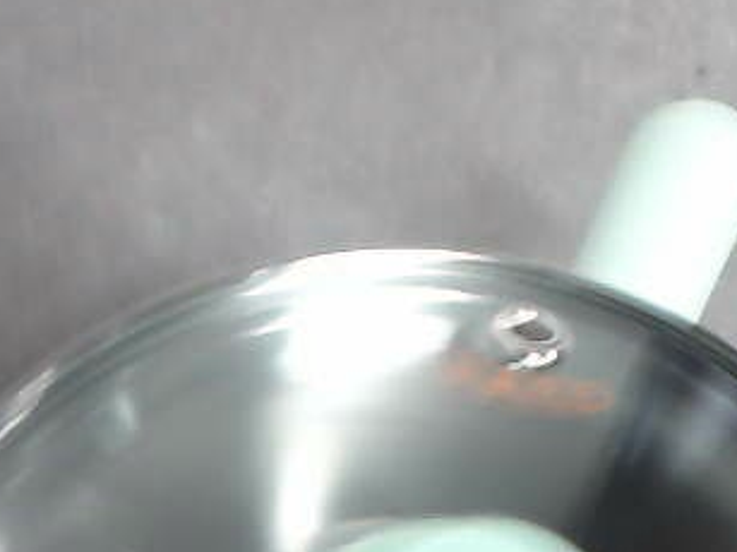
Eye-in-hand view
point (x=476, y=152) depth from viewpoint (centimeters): 39.0
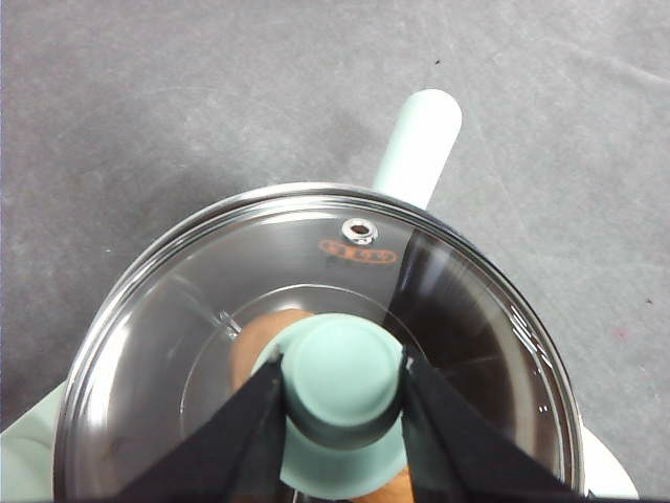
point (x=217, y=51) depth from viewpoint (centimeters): 38.1
